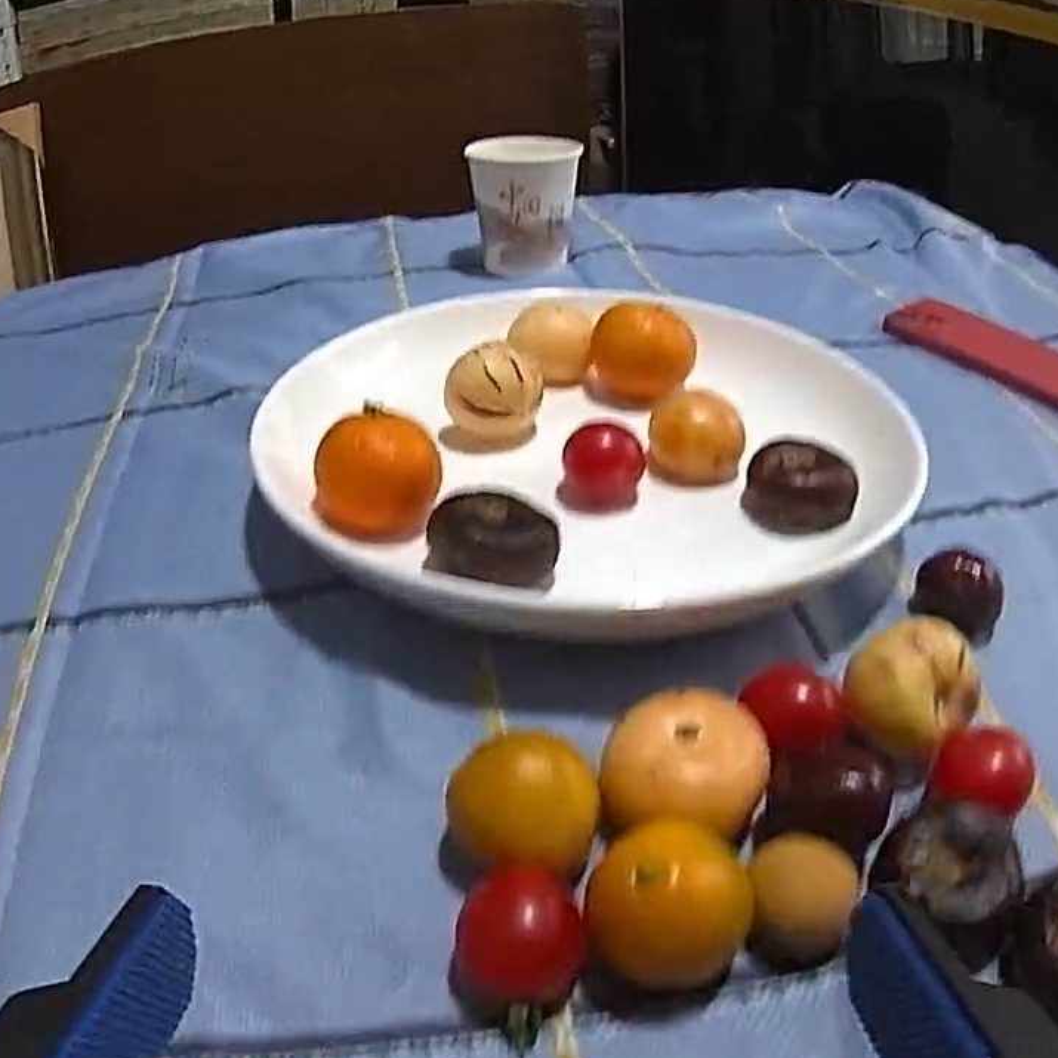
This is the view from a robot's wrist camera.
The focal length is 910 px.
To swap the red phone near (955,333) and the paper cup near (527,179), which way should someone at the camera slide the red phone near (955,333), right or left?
left

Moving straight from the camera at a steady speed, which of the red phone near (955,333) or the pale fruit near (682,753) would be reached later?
the red phone

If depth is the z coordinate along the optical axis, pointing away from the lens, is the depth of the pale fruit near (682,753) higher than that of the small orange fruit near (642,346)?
no

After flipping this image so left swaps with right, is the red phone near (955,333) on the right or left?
left

